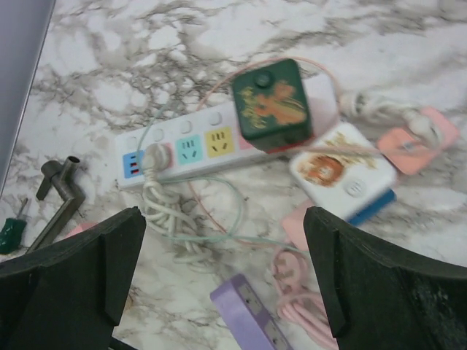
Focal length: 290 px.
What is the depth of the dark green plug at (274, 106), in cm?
22.4
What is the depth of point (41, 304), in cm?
7.1
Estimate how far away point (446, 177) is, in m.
0.304
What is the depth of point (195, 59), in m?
0.423
